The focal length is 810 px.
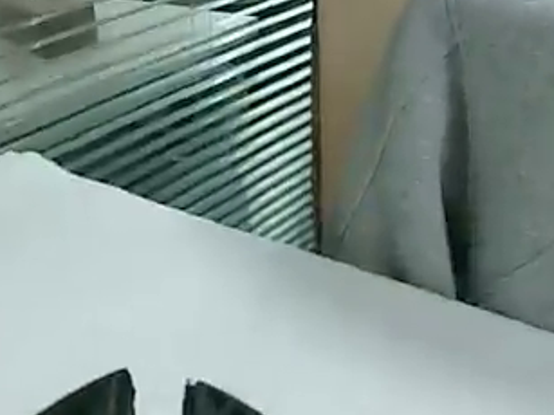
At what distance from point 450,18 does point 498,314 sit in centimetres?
18.2

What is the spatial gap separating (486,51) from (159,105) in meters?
0.55

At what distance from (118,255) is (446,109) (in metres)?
0.26

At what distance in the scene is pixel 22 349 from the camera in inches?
19.76

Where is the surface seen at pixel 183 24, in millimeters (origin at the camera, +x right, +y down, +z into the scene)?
(-109, -211, 956)

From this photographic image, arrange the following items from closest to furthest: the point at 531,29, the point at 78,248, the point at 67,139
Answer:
the point at 531,29
the point at 78,248
the point at 67,139

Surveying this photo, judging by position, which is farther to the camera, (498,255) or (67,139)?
(67,139)

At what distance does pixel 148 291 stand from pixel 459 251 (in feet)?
0.68

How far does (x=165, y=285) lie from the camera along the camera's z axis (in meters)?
0.56

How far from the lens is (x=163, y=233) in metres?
0.63

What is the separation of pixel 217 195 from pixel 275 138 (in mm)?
126

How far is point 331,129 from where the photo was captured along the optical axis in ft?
3.46

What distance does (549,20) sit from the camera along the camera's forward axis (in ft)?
1.43

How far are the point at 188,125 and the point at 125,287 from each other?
46.7 cm

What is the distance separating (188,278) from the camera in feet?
1.87

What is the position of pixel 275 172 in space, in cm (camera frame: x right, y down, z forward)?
(-0.3, -4.9, 116.1)

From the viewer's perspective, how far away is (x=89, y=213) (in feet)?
2.18

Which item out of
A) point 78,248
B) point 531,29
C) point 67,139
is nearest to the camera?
point 531,29

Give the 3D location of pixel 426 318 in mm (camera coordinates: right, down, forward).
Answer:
(94, 70, 519)

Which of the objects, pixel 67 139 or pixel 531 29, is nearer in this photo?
pixel 531 29

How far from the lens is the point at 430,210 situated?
520 mm

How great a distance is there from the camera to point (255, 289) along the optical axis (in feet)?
1.82

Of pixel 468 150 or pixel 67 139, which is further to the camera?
pixel 67 139
